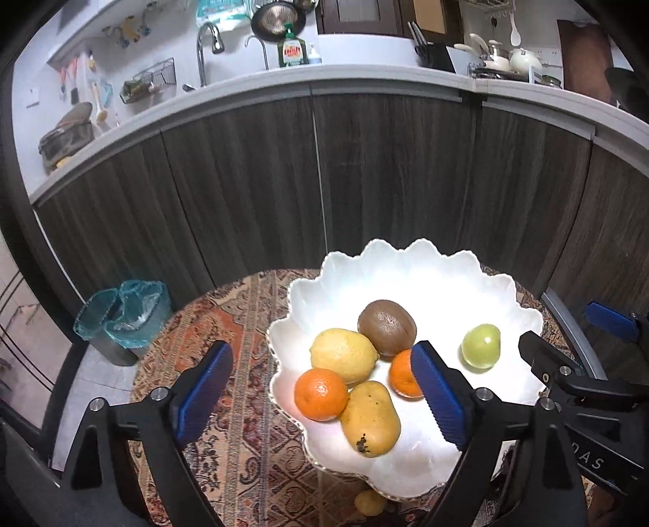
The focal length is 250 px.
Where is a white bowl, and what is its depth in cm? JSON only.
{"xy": [447, 293], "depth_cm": 29.2}
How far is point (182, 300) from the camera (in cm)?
86.4
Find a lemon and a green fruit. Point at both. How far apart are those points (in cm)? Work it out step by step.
Lemon: pixel (345, 352), depth ≈ 21.2 cm
Green fruit: pixel (481, 344), depth ≈ 20.7 cm
Offset in the image plane ≈ 13.9 cm
Depth offset = 21.2 - 20.7 = 0.5 cm
Straight-line distance = √(offset in the image plane² + depth offset²) = √(13.9² + 0.5²) = 13.9 cm
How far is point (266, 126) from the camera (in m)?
0.517
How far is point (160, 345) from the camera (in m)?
0.290
